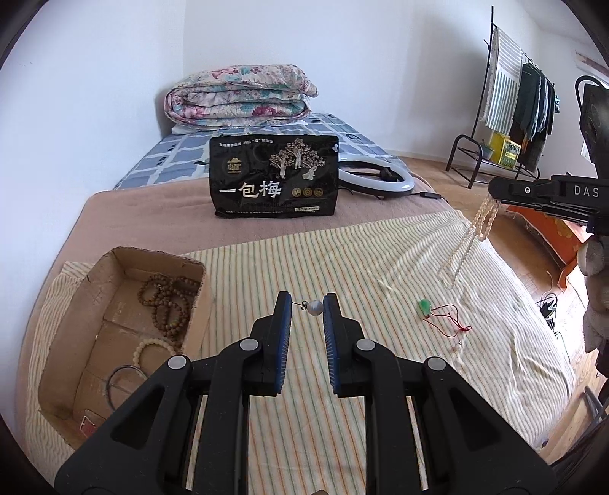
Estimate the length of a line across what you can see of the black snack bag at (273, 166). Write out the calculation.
Actual span: about 15.4 cm
Opposite edges: (273, 134), (273, 217)
Span in the image = 217 - 134 = 83 px
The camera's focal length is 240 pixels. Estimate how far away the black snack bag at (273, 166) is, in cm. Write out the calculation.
Distance = focal length * actual span / span in the image = 240 * 15.4 / 83 = 44.5 cm
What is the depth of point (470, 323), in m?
0.277
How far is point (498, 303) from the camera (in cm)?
30.2
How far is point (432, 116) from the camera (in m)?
1.641
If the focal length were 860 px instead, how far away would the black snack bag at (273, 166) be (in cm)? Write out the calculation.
Distance = focal length * actual span / span in the image = 860 * 15.4 / 83 = 159.6 cm
